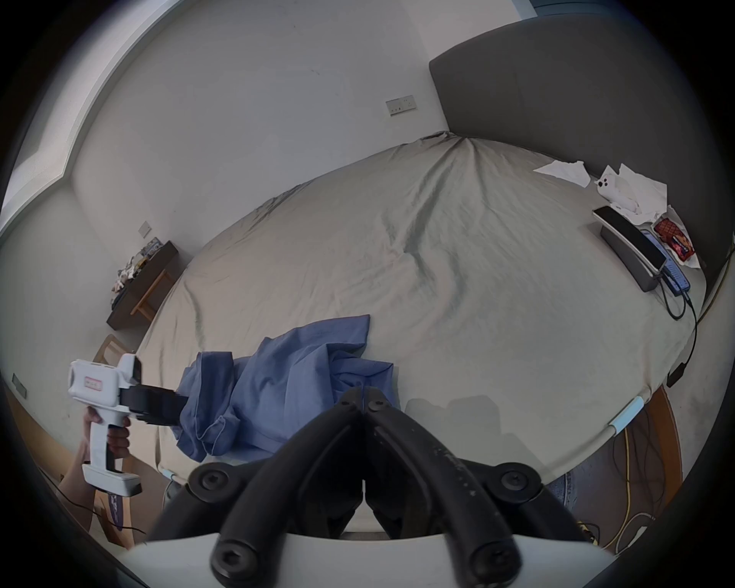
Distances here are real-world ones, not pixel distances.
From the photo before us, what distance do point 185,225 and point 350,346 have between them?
5.994ft

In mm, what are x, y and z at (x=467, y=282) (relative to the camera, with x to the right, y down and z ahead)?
(138, -17, 279)

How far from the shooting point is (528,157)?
1.639 feet

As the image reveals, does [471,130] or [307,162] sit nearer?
[471,130]

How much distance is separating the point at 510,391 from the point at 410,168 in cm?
78.0

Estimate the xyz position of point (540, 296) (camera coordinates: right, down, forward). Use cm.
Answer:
(22.0, 0.2, 22.0)

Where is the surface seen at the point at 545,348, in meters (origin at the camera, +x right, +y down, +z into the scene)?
(0.192, 0.058, 0.179)

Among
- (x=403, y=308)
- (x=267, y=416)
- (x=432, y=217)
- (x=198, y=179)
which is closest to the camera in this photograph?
(x=267, y=416)

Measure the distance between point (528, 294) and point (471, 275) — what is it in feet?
0.283

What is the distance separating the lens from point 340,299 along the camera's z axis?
0.352 meters

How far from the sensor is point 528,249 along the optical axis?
0.274 meters

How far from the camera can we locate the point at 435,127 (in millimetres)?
1075

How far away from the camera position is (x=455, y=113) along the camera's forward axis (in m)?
0.861

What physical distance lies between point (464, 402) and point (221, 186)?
5.518 ft

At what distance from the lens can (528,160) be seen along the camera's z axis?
480 millimetres

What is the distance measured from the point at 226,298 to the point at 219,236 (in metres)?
1.101

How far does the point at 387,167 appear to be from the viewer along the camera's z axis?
2.725ft

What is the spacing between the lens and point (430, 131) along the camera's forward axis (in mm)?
1094

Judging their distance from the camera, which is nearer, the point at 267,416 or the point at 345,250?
the point at 267,416

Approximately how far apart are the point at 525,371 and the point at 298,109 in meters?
1.501

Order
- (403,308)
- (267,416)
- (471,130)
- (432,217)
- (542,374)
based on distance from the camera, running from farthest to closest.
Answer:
(471,130) → (432,217) → (403,308) → (267,416) → (542,374)

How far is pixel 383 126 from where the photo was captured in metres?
1.065
